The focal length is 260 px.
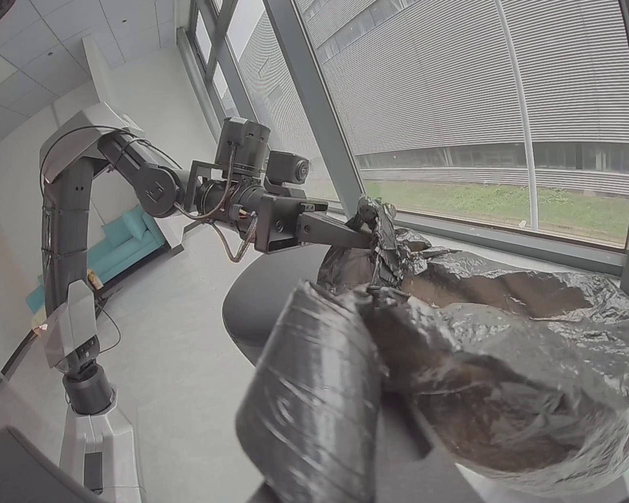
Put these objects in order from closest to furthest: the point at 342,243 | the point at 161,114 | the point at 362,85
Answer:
the point at 342,243 → the point at 362,85 → the point at 161,114

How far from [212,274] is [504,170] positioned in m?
1.949

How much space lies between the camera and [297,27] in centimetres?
116.1

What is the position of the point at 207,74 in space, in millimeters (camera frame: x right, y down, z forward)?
(-1656, -2499, 3180)

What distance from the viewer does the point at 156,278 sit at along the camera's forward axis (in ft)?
8.293

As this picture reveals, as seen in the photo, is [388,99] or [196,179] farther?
[388,99]

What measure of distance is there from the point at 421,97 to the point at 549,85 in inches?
19.60

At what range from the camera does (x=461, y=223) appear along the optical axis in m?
1.044

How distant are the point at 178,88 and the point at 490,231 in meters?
4.372

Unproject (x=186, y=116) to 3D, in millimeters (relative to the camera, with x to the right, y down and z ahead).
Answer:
(-1999, -1956, 3460)

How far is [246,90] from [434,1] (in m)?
2.287

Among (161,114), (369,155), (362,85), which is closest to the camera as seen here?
(362,85)

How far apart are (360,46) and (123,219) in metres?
3.690

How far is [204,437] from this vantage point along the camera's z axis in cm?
75.0

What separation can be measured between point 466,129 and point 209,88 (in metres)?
3.949

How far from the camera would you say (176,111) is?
334.2 cm

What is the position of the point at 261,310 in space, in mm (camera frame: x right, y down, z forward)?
(-80, 88, 387)

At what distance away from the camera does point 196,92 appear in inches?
136.26

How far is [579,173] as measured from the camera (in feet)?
1.619

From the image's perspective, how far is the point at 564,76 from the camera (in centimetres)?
38.6

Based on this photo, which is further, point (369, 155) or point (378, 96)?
point (369, 155)

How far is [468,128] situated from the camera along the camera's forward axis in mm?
761

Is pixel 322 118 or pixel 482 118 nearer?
pixel 482 118
